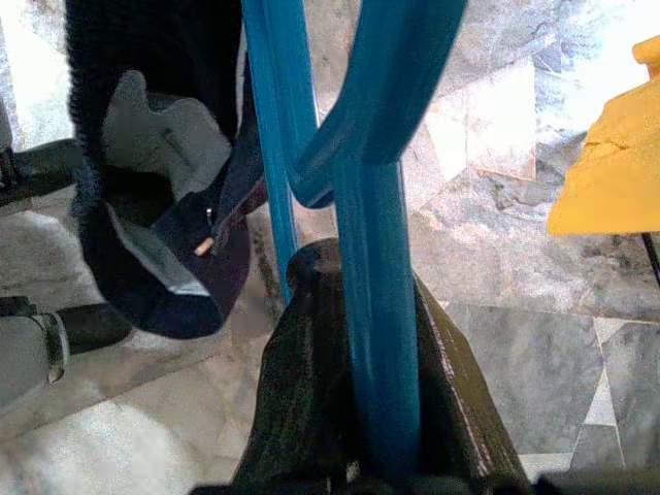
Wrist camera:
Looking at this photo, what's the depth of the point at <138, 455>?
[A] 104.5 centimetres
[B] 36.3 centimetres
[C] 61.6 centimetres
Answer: [C] 61.6 centimetres
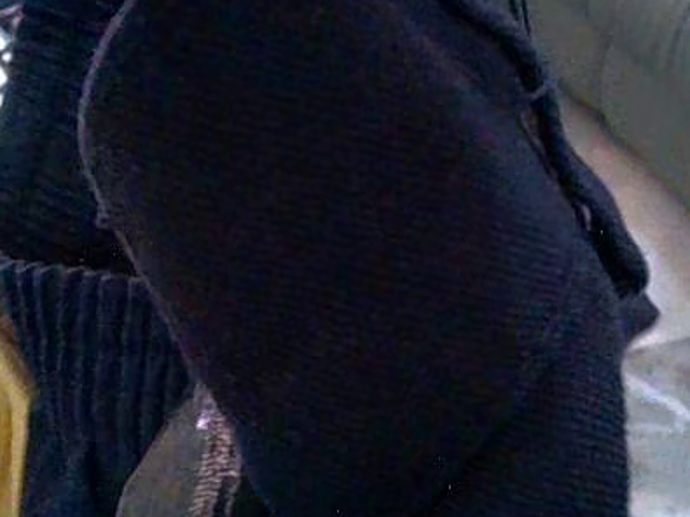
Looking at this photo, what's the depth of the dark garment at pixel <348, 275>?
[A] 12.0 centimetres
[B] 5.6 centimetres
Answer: [B] 5.6 centimetres
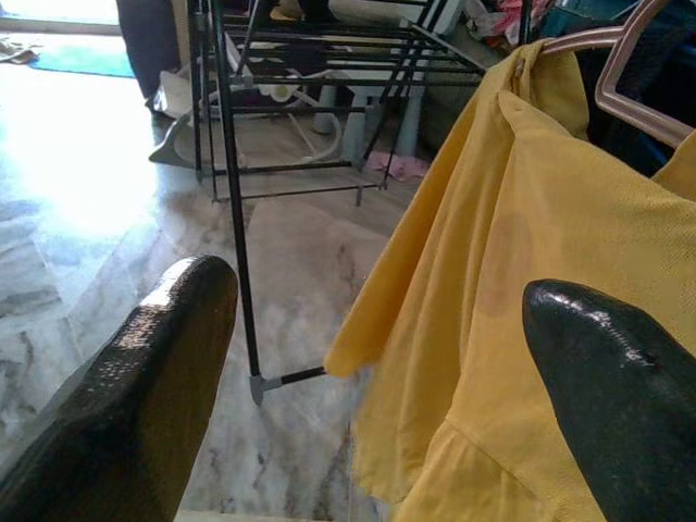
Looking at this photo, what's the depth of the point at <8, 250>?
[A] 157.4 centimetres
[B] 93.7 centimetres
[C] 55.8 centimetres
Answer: [B] 93.7 centimetres
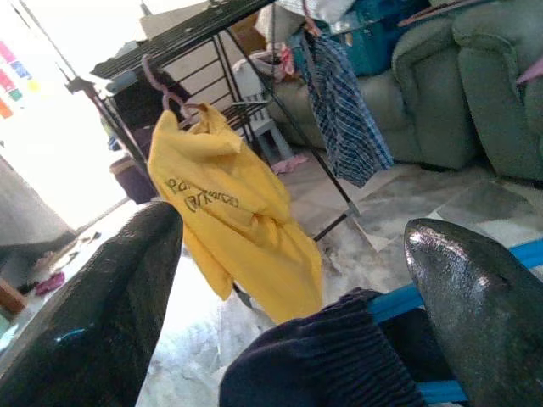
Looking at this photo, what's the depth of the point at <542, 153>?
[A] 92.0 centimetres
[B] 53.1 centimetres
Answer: [A] 92.0 centimetres
